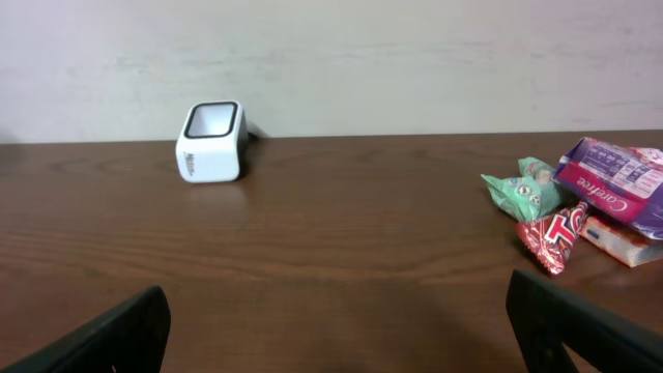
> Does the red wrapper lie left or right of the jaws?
right
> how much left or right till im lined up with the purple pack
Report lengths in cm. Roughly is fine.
26 right
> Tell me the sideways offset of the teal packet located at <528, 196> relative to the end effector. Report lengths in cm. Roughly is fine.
22 right
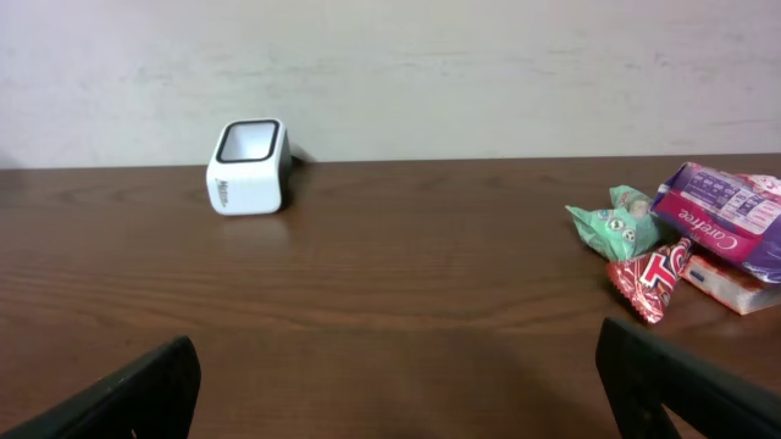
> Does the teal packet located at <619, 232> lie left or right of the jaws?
right
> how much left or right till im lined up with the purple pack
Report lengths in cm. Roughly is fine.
26 right
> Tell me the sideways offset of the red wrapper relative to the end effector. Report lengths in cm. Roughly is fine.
20 right
